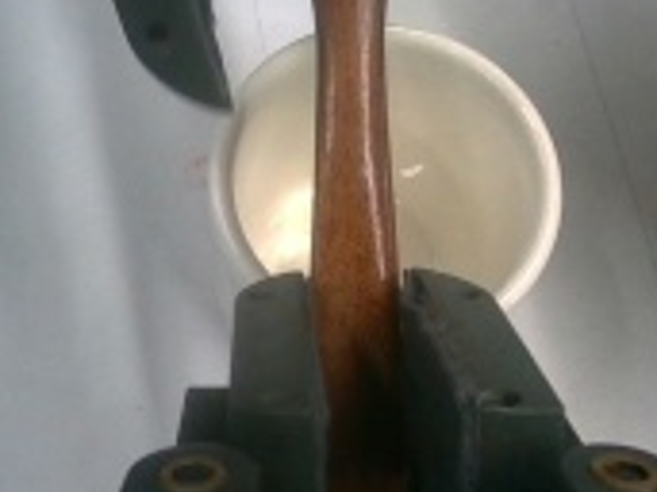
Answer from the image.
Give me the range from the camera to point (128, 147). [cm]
22.1
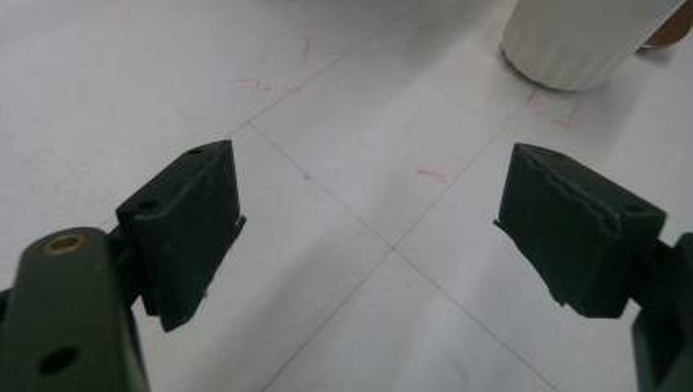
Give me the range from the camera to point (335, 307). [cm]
13.4
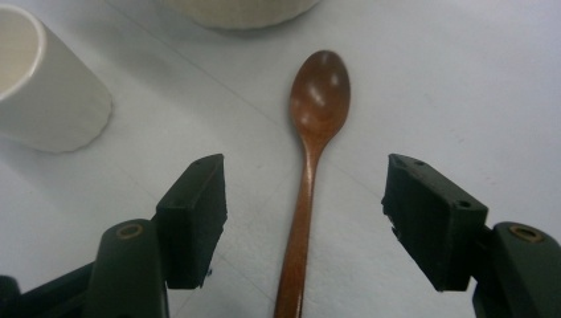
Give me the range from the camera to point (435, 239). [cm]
7.4
